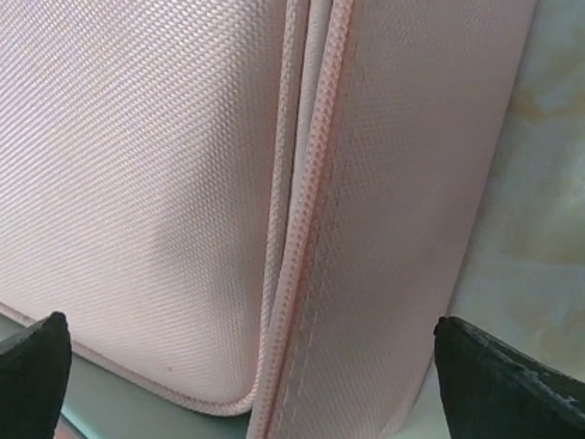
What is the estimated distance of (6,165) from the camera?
0.582ft

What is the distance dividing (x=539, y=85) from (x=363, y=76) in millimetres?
79

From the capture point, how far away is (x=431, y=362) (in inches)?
7.95

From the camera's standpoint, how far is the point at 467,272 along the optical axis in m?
0.19

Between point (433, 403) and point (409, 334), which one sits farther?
point (433, 403)

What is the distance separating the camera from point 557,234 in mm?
172

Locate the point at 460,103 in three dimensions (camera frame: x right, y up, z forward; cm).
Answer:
(4.1, 2.8, 15.1)

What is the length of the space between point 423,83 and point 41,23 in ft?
0.32

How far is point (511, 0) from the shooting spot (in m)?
0.16

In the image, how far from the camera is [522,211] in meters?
0.18

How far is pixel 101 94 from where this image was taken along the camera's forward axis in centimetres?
14.6

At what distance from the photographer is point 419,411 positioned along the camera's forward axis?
0.20 m

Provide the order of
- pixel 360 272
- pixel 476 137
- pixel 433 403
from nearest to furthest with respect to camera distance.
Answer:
pixel 360 272
pixel 476 137
pixel 433 403

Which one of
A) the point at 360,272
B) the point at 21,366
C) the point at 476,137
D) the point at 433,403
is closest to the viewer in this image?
the point at 21,366

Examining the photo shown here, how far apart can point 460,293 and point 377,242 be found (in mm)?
64

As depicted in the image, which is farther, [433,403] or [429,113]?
[433,403]

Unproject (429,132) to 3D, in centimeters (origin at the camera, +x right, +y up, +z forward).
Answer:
(3.2, 2.0, 14.3)

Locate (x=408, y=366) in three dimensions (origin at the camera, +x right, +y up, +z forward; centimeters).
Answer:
(3.6, -4.6, 19.1)

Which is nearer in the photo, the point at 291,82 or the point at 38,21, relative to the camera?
the point at 291,82

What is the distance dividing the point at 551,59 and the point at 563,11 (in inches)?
0.48

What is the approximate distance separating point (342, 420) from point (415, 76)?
89mm

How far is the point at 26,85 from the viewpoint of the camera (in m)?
0.16

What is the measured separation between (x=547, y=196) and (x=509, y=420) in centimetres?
8.6
